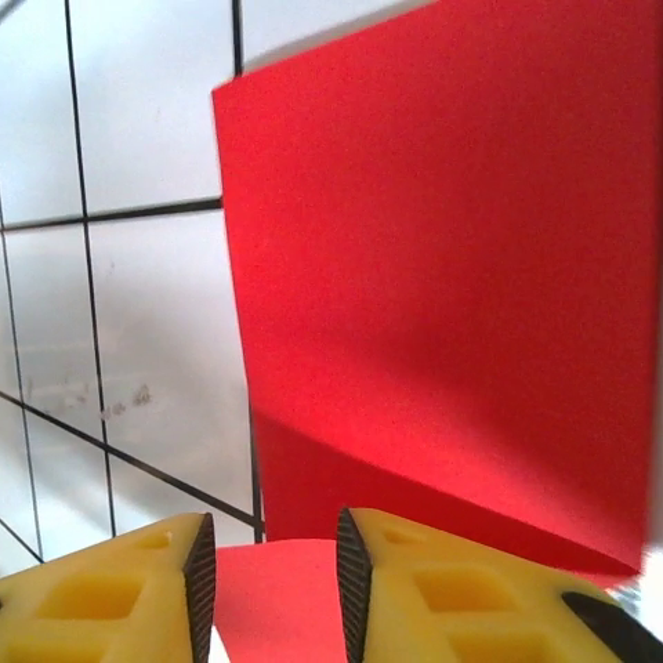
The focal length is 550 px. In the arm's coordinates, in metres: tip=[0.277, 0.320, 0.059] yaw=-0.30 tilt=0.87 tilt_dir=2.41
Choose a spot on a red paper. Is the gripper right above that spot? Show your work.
Red paper: pixel (445, 176)
Going straight down, the gripper lands at: (425, 465)
Error right in the image ~ 0.005 m
Error up in the image ~ 0.063 m
Image right, in the arm's axes = (cos(yaw), sin(yaw)) = (cos(-0.30), sin(-0.30)) = (0.955, -0.296)
Image up, in the arm's axes = (-sin(yaw), cos(yaw)) = (0.296, 0.955)
Move = error right * image right + error up * image up = 0.005 * (0.955, -0.296) + 0.063 * (0.296, 0.955) = (0.023, 0.059) m
New position = tip + move = (0.277, 0.320) + (0.023, 0.059) = (0.300, 0.379) m
Length of the move = sqrt(0.023**2 + 0.059**2) = 0.063 m
Lined up (within 0.02 m)? 0.063 >= 0.02, so no
